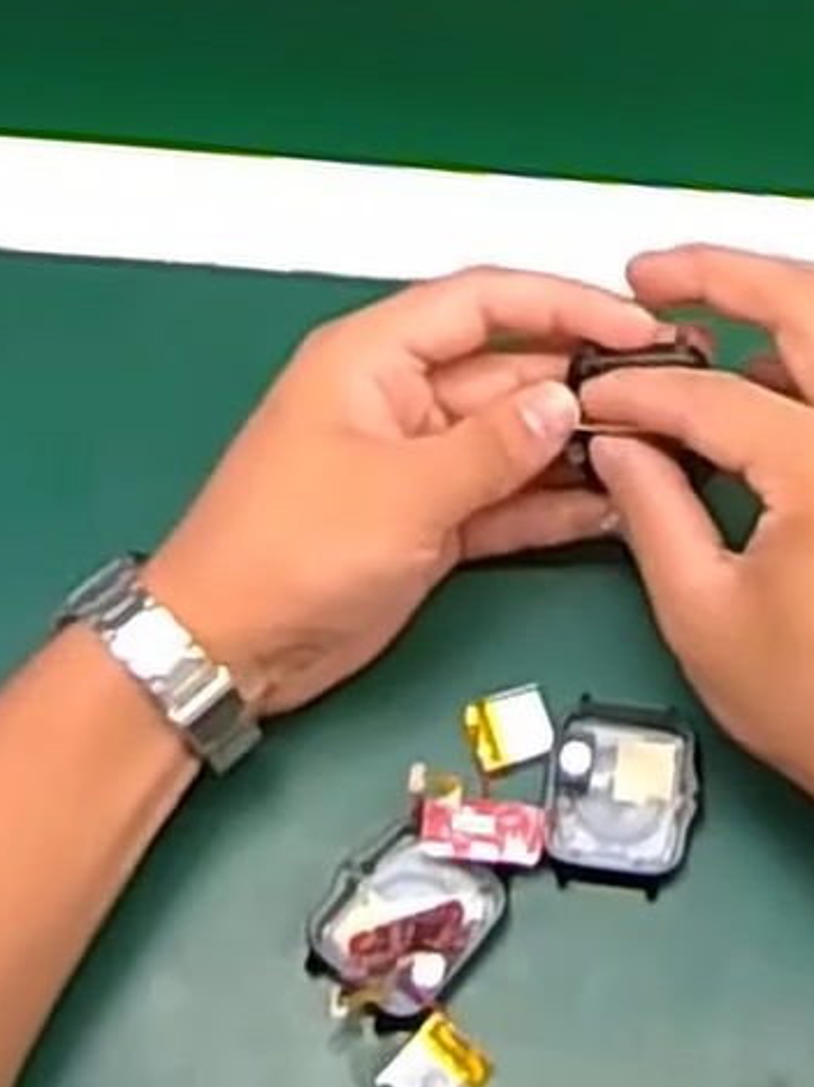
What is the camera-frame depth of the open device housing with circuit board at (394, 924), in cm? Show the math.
Opposite edges: (487, 866), (385, 1019)
Physical size across the view ~ 4.5 cm
Apparent size = sqrt((487 - 385)**2 + (1019 - 866)**2) = 184 px
Focal length ~ 1780 px
Distance = focal length * physical size / apparent size = 1780 * 4.5 / 184 = 43.5 cm
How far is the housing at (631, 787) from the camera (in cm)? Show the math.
Opposite edges: (622, 705), (622, 887)
Physical size across the view ~ 4.7 cm
Apparent size = 887 - 705 = 182 px
Distance = focal length * physical size / apparent size = 1780 * 4.7 / 182 = 46.0 cm
